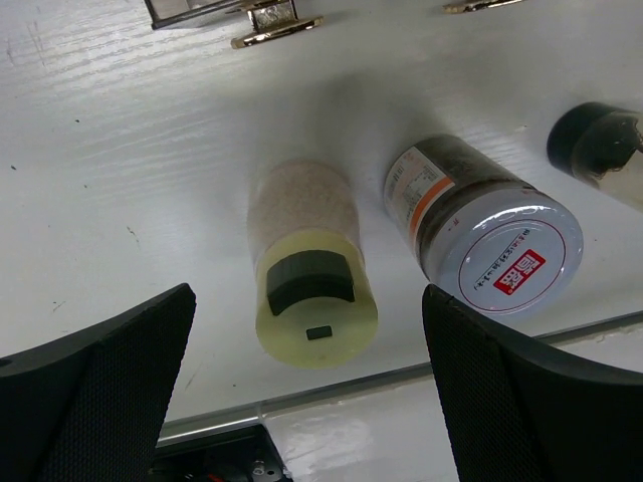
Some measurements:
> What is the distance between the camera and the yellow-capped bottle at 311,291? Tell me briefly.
Approximately 0.141 m.
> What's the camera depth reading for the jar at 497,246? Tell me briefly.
Somewhere near 0.153 m.
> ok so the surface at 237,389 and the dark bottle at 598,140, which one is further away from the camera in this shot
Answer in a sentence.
I'd go with the surface at 237,389.
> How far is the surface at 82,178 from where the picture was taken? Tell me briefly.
Depth: 0.218 m.
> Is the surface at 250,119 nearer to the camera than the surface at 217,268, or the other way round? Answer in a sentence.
The surface at 250,119 is in front.
